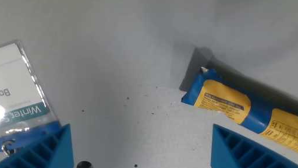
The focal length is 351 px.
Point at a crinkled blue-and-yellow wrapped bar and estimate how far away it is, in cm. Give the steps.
Location: (255, 116)
Edges: (253, 131), (267, 99)
Span in the image = sqrt((267 - 253)^2 + (131 - 99)^2) = 35 px
Physical span: about 3.2 cm
Distance from the camera = focal length * physical span / span in the image = 351 * 3.2 / 35 = 32.1 cm
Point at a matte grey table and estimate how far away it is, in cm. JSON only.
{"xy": [131, 72], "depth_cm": 33.7}
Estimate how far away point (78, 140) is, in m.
0.369
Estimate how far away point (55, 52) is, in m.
0.329
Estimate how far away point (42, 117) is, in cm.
35.6
